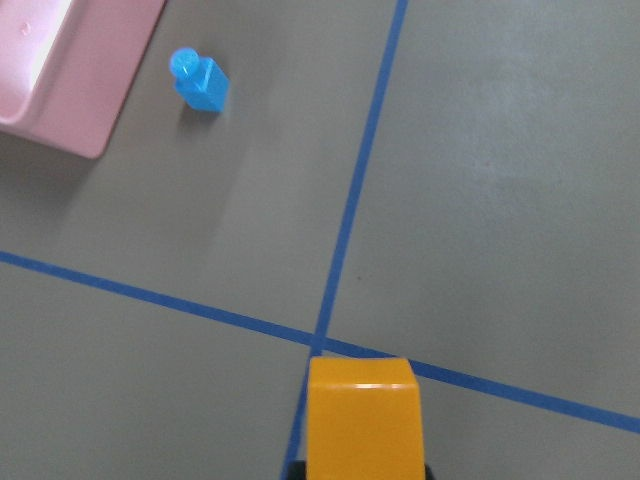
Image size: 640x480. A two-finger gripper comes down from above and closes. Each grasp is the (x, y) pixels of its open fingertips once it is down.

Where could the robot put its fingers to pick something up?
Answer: [[194, 120], [213, 46]]

